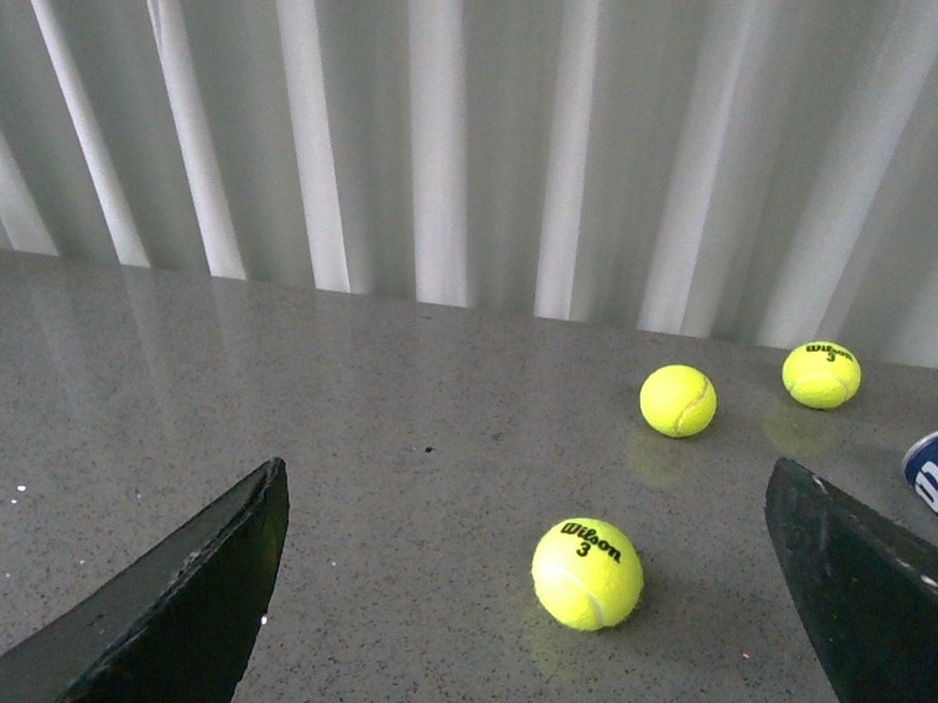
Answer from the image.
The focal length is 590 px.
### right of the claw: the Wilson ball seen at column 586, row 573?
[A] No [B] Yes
B

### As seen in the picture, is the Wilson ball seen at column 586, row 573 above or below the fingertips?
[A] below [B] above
A

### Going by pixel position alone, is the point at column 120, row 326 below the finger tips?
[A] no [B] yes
A

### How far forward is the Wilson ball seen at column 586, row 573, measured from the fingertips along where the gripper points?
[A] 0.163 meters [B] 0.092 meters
A

